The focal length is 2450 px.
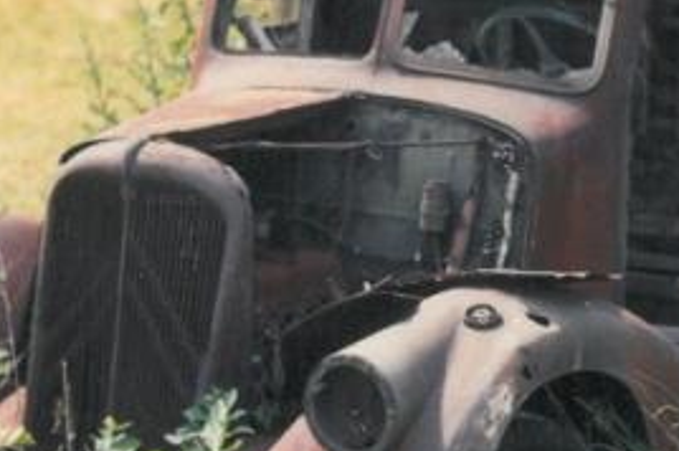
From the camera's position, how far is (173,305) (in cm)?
600

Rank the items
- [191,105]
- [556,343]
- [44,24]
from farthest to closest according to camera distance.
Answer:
[44,24], [191,105], [556,343]

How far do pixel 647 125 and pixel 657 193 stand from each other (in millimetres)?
222

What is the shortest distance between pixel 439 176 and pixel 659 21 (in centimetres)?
155

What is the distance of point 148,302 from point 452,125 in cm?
100

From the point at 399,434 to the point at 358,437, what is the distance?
0.11 metres

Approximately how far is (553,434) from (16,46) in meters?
13.5

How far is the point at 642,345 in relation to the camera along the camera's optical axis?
6.02 m

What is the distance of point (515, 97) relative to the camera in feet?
21.3

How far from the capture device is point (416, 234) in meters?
6.50

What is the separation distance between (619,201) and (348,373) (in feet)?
4.08

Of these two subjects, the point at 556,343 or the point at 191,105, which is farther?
the point at 191,105

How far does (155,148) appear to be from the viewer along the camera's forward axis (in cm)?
604

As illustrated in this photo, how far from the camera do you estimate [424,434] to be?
5.47m

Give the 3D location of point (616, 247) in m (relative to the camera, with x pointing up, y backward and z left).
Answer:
(-0.06, -6.50, -0.74)

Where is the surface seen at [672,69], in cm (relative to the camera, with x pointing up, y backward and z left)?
(50, -776, -106)

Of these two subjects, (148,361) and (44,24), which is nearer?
(148,361)

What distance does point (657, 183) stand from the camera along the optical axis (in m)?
7.79

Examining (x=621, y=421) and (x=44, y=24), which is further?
(x=44, y=24)

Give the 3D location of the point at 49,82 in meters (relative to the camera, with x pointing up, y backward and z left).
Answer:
(1.00, -17.29, 2.02)

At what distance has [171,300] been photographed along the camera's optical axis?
5.99m

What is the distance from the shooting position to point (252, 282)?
234 inches

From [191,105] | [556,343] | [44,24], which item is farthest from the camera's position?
[44,24]
